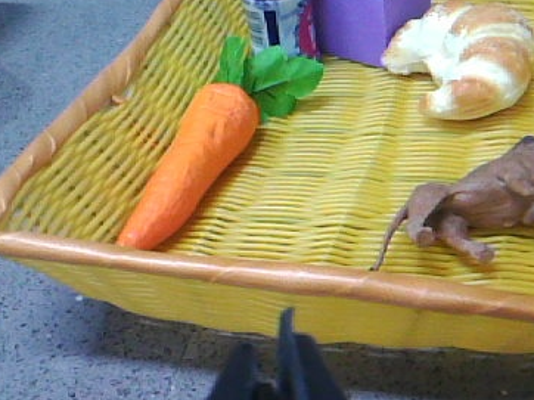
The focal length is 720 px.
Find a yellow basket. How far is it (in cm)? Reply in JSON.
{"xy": [279, 281], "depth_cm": 25.0}
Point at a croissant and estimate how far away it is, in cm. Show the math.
Location: (465, 59)
Opposite edges: (381, 61), (533, 61)
Span in the image = 533 - 381 = 152 px
Real span: about 9.4 cm
Depth = focal length * real span / span in the image = 720 * 9.4 / 152 = 44.5 cm
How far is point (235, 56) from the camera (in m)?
0.451
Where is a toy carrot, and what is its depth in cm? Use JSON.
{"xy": [195, 155], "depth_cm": 38.0}
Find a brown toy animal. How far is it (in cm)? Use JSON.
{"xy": [500, 197], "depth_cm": 33.4}
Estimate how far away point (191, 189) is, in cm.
36.8
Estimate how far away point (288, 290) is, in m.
0.252
